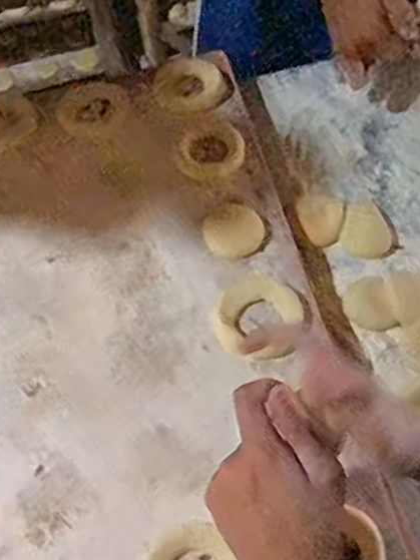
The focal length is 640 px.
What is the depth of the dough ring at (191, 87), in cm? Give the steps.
Edge pixels: (152, 84), (228, 84)
True size: about 8.6 cm
Size in the image = 228 - 152 = 76 px
Depth = focal length * true size / size in the image = 640 * 8.6 / 76 = 72.4 cm
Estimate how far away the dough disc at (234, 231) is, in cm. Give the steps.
Edge pixels: (201, 231), (267, 231)
True size: about 6.6 cm
Size in the image = 267 - 201 = 66 px
Depth = focal length * true size / size in the image = 640 * 6.6 / 66 = 64.0 cm
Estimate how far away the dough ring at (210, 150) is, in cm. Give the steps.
Edge pixels: (175, 150), (245, 150)
True size: about 7.5 cm
Size in the image = 245 - 175 = 70 px
Depth = focal length * true size / size in the image = 640 * 7.5 / 70 = 68.6 cm
